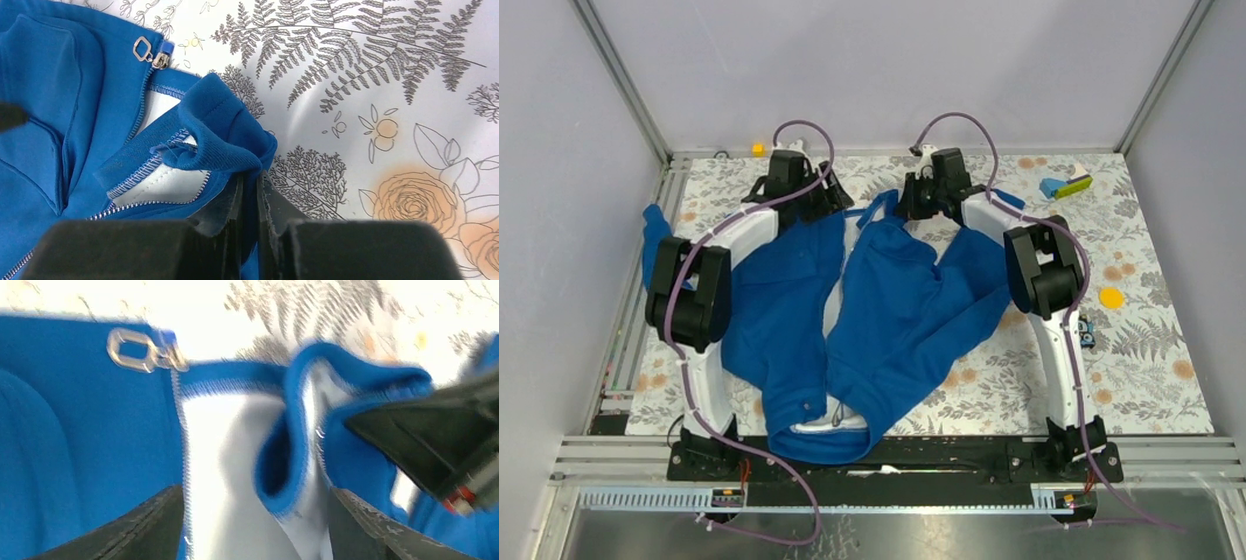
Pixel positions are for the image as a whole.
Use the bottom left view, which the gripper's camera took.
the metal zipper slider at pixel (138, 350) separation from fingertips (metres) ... 0.12
